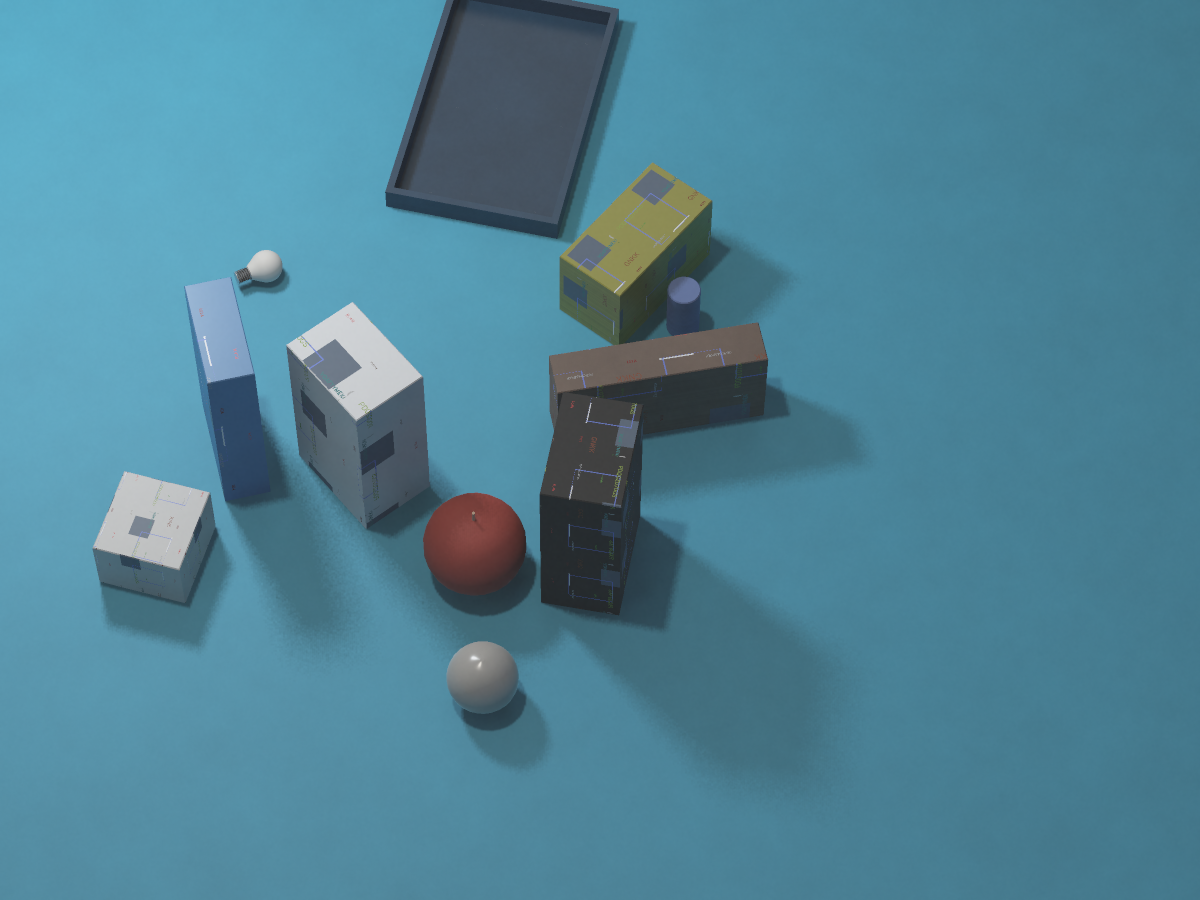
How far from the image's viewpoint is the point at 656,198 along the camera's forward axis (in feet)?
9.93

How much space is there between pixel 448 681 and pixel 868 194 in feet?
1.99

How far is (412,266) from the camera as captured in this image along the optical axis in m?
3.08

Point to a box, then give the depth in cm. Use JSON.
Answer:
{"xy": [590, 503], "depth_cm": 276.7}

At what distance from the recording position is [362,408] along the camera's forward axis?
2813mm

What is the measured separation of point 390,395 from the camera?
2.82 m

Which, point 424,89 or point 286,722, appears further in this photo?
point 424,89

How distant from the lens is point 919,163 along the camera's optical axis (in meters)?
3.15

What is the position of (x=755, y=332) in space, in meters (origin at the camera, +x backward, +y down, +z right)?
(-2.949, -0.095, 0.126)

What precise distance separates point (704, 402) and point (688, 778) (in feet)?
1.07

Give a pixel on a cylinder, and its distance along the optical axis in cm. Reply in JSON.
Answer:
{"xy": [683, 306], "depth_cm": 300.5}

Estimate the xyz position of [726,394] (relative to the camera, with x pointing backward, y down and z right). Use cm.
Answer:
(-296.8, -4.5, 10.3)

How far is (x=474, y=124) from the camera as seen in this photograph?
3.16 metres

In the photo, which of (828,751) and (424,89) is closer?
(828,751)

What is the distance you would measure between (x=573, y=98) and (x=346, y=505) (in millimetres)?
455

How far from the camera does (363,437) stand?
9.296 ft

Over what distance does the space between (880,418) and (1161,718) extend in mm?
349

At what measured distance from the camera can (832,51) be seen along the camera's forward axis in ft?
10.53
